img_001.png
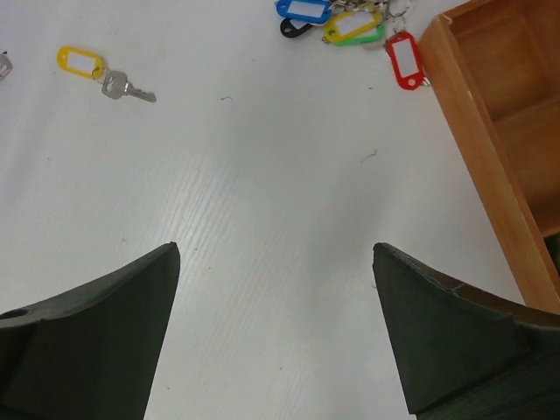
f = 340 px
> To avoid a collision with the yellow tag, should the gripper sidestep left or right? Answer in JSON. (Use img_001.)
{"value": "right"}
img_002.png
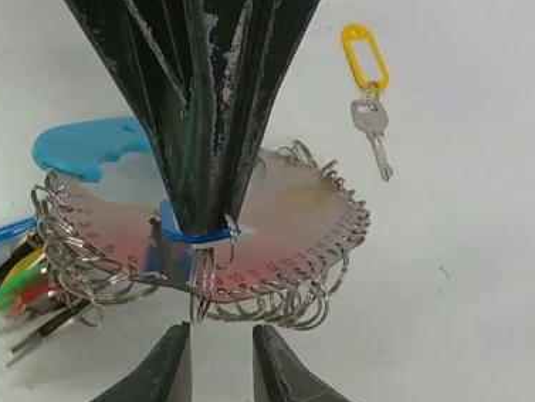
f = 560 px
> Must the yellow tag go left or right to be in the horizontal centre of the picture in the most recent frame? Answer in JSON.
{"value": "left"}
